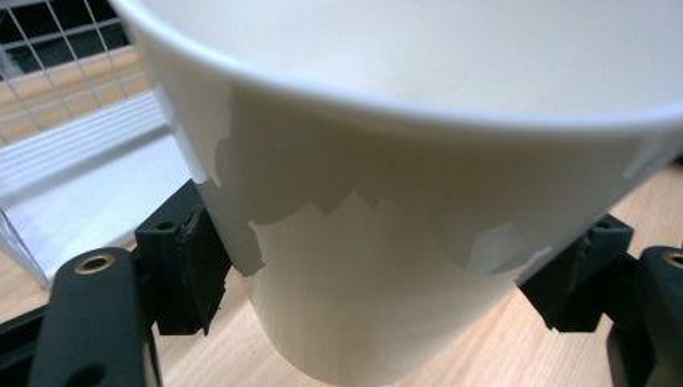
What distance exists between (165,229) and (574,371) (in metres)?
0.252

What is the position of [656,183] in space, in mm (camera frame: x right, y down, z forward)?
(316, -10, 345)

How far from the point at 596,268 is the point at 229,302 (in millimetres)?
206

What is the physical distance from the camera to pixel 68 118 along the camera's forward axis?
321 millimetres

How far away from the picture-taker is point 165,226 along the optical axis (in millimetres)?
75

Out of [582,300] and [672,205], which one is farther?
[672,205]

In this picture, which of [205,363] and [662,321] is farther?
[205,363]

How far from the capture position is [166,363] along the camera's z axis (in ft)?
0.651

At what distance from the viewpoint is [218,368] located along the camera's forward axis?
19.9 cm

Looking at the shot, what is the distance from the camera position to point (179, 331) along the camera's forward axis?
0.080m

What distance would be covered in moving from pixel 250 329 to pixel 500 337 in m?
0.160

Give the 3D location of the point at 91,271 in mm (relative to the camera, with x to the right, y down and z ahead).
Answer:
(-47, 15, 66)

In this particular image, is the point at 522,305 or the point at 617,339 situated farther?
the point at 522,305

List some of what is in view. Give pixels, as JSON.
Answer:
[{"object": "cup", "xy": [403, 242]}]

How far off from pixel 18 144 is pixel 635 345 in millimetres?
397

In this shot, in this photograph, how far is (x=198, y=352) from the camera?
204mm

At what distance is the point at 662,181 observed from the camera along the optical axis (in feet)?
1.138

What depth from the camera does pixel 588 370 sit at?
0.215m
